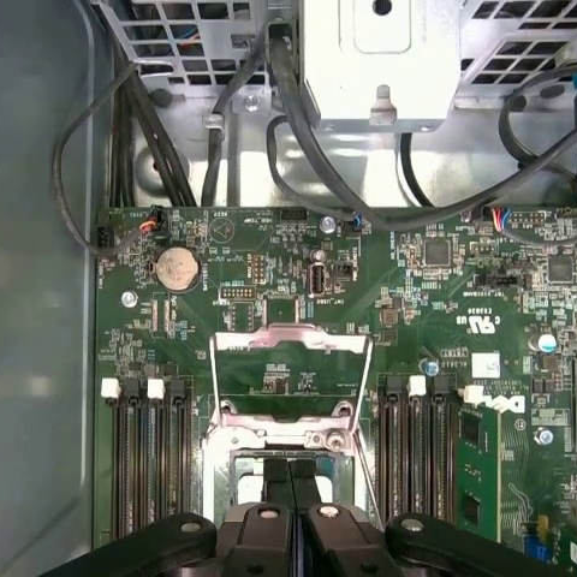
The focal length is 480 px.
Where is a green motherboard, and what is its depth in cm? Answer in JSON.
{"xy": [464, 309], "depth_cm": 22.4}
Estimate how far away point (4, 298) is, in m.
0.15
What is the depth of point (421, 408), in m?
0.22
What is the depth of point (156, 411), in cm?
22.1
